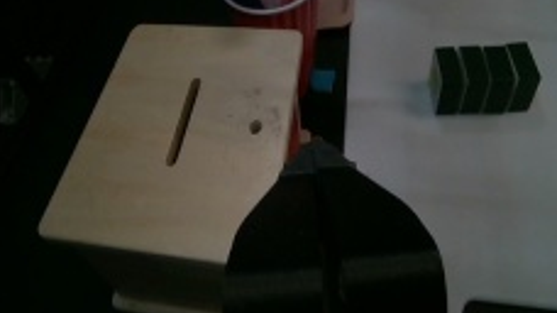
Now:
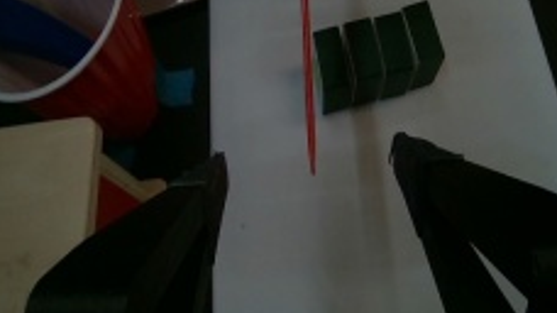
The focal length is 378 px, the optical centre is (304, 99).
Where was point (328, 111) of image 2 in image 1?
[440, 112]
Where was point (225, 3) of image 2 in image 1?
[362, 34]
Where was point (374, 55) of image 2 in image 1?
[483, 68]
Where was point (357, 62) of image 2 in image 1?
[469, 71]
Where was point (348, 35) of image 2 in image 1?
[462, 53]
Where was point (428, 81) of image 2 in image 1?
[524, 107]
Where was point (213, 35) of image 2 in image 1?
[351, 52]
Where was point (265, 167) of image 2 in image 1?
[387, 141]
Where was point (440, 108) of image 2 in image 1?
[535, 128]
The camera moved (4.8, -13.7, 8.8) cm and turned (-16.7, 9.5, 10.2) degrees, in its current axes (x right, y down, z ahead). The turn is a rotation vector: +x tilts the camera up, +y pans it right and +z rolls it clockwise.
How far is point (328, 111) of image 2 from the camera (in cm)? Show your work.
Same point in image 1: (440, 112)
Lens distortion: small
Without the rotation = (440, 112) rotated by (16.7, -9.5, -10.2) degrees = (367, -17)
Parallax in y = -17 - 111 = -128 px
Pixels from centre = -17 - 99 = -116 px
Depth = (focal length × move down - pixels from centre × move ahead) / parallax = (378 × (-13.7) - (-116) × 8.8) / (-128) = (-5178.6 - (-1020.8)) / (-128) = -4157.8 / (-128) = 32.5 cm
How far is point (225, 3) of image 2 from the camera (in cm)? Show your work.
Same point in image 1: (362, 34)
Lens distortion: small, but non-square pixels can throw off triangulation
Depth ≈ 36.9 cm
